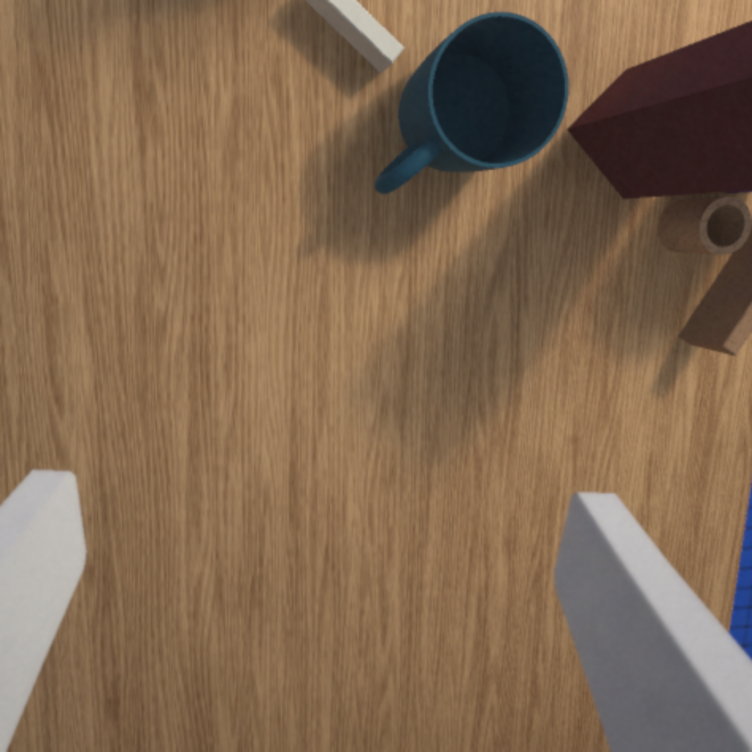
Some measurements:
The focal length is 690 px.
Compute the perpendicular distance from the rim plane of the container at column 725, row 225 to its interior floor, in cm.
3
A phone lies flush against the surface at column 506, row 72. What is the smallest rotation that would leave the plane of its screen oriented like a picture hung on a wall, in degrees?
5
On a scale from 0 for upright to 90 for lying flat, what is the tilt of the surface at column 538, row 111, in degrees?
2
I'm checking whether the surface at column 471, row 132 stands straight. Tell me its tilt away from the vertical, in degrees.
90
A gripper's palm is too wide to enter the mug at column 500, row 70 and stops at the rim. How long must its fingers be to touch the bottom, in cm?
6
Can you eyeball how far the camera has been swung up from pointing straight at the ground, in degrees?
18
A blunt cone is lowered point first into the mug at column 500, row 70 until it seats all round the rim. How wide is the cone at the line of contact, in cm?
7
